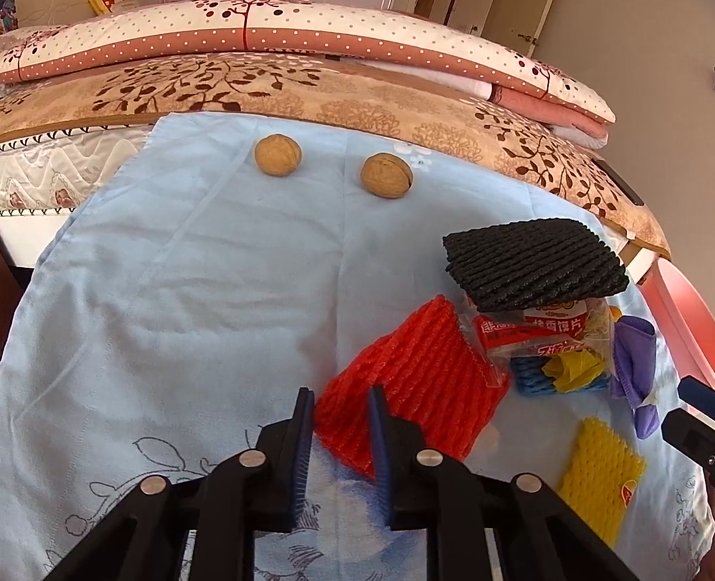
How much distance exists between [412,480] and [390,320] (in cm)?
10.5

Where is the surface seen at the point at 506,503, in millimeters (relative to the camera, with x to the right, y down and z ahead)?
(37, 51, 62)

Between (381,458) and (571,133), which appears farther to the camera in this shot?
(571,133)

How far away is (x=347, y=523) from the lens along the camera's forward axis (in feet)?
0.329

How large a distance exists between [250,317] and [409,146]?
0.794ft

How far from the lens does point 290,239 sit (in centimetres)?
19.3

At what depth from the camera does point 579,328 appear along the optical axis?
135 millimetres

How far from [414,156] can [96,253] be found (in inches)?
10.91

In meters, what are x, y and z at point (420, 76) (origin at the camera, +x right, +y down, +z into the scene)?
(0.133, -0.437, 0.558)

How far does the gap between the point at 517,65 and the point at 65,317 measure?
76.9cm

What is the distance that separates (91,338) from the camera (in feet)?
0.382

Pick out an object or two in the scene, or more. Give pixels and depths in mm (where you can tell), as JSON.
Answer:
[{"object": "black foam net", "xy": [537, 264]}, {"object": "snack wrapper", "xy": [542, 328], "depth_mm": 137}, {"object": "light blue cloth", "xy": [179, 280], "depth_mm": 154}, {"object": "red foam net", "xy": [419, 377]}]

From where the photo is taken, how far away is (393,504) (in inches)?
2.50

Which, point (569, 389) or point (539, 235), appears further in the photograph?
point (539, 235)

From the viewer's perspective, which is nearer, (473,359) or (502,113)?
(473,359)

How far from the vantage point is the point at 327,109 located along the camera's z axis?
1.215 ft

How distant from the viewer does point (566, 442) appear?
0.144m

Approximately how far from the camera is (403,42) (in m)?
0.477
